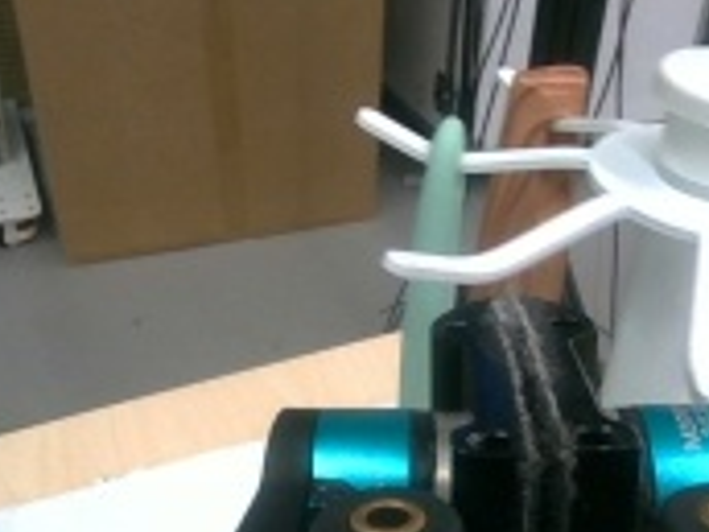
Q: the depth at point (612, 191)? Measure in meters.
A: 0.13 meters
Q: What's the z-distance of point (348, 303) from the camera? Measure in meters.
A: 1.91 meters
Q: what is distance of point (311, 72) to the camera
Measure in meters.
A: 1.98 meters
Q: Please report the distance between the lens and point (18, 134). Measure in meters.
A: 2.31 meters
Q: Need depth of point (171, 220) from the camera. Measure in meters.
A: 2.04 meters
